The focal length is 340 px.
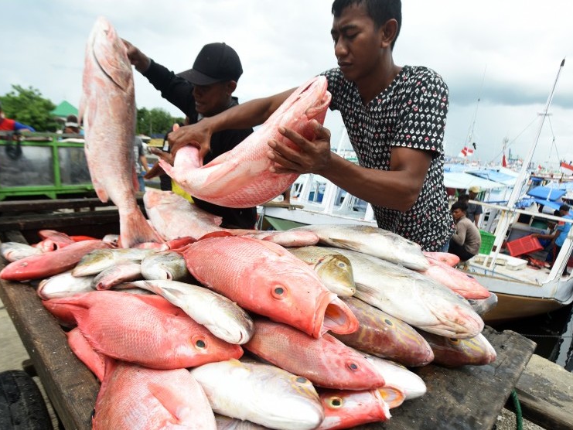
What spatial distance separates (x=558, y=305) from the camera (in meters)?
10.1

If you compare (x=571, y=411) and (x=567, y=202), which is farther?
(x=567, y=202)

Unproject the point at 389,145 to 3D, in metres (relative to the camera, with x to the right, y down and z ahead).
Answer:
(0.65, -0.44, 2.13)

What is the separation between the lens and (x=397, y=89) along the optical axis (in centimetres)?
202

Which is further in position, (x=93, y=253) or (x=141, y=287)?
(x=93, y=253)

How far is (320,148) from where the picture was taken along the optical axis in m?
1.29

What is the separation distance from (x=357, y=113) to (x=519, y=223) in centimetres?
1697

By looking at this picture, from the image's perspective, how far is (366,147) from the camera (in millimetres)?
2334

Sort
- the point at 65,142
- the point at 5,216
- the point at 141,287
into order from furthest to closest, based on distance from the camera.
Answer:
the point at 65,142
the point at 5,216
the point at 141,287

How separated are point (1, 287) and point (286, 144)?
5.65 ft

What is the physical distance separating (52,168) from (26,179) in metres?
0.52

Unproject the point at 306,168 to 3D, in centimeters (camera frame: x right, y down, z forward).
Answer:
(8, -18, 133)

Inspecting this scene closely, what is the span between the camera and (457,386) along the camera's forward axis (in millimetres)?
1373

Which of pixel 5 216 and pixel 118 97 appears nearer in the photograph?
pixel 118 97

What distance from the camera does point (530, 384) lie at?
3.85 metres

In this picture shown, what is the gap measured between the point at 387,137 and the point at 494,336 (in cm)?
134

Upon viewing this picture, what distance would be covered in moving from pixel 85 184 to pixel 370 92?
27.0 feet

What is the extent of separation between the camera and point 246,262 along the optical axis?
51.9 inches

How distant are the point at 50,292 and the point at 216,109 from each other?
1.78 m

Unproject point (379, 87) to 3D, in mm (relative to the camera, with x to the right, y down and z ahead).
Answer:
(582, -800, 2104)

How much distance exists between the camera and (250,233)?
1890mm

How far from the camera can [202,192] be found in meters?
1.59

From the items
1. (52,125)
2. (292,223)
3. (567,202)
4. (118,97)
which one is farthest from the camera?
(567,202)
